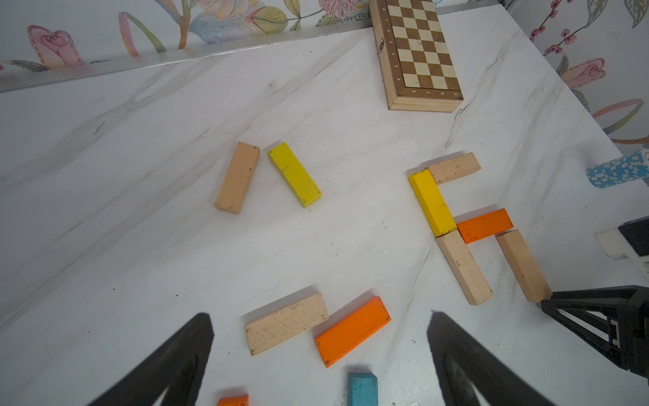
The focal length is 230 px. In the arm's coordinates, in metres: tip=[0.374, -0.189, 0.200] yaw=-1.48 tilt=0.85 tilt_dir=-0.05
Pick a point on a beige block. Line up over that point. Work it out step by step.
Beige block: at (298, 317)
Where the gripper would land: (298, 304)
Offset right in the image ≈ 0.001 m
Offset up in the image ≈ -0.012 m
Image right, in the arm's axes = (cos(yaw), sin(yaw)) = (cos(-1.48), sin(-1.48)) = (0.091, -0.996)
Image up, in the arm's axes = (-sin(yaw), cos(yaw)) = (0.996, 0.091)
Move = offset right × image right + offset up × image up = 0.001 × (0.091, -0.996) + (-0.012) × (0.996, 0.091) = (-0.012, -0.002) m
Goal = tip + move = (0.374, -0.189) + (-0.012, -0.002) = (0.362, -0.191) m
Length of the move = √((-0.012)² + (-0.002)²) = 0.012 m
Lined up before the move (within 0.02 m)? 0.012 < 0.02, so yes
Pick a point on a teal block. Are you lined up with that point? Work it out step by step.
Teal block: at (363, 382)
Where the gripper would land: (298, 304)
Offset right in the image ≈ 0.072 m
Offset up in the image ≈ -0.072 m
Image right, in the arm's axes = (cos(yaw), sin(yaw)) = (cos(-1.48), sin(-1.48)) = (0.091, -0.996)
Image up, in the arm's axes = (-sin(yaw), cos(yaw)) = (0.996, 0.091)
Move = offset right × image right + offset up × image up = 0.072 × (0.091, -0.996) + (-0.072) × (0.996, 0.091) = (-0.065, -0.078) m
Goal = tip + move = (0.374, -0.189) + (-0.065, -0.078) = (0.309, -0.267) m
Length of the move = √((-0.065)² + (-0.078)²) = 0.102 m
Lined up (within 0.02 m)? 0.102 ≥ 0.02, so no
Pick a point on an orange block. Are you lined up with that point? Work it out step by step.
Orange block: at (352, 330)
Where the gripper would land: (298, 304)
Offset right in the image ≈ 0.062 m
Offset up in the image ≈ -0.026 m
Image right, in the arm's axes = (cos(yaw), sin(yaw)) = (cos(-1.48), sin(-1.48)) = (0.091, -0.996)
Image up, in the arm's axes = (-sin(yaw), cos(yaw)) = (0.996, 0.091)
Move = offset right × image right + offset up × image up = 0.062 × (0.091, -0.996) + (-0.026) × (0.996, 0.091) = (-0.020, -0.064) m
Goal = tip + move = (0.374, -0.189) + (-0.020, -0.064) = (0.354, -0.253) m
Length of the move = √((-0.020)² + (-0.064)²) = 0.067 m
Lined up (within 0.02 m)? 0.067 ≥ 0.02, so no
